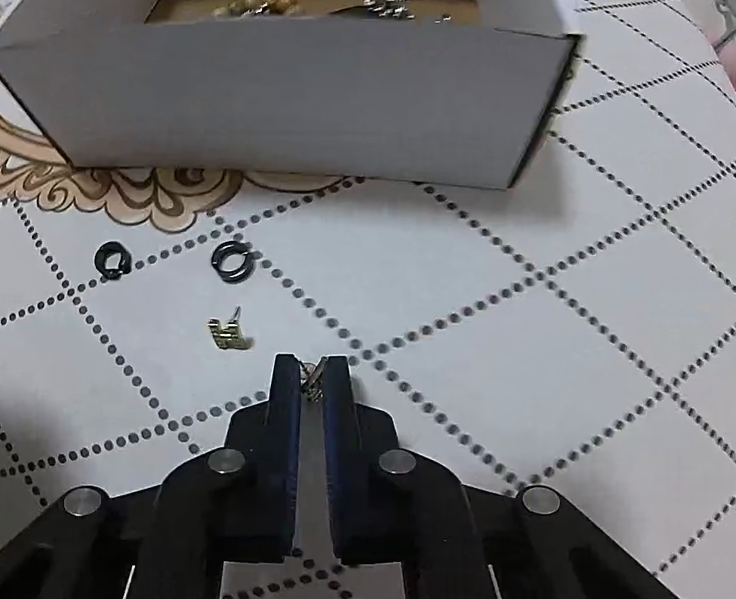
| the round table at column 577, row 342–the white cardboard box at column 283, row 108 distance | 11.8 cm |
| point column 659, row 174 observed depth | 16.4 cm |
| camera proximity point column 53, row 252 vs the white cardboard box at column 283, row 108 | the white cardboard box at column 283, row 108 |
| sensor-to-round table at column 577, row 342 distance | 14.2 cm |
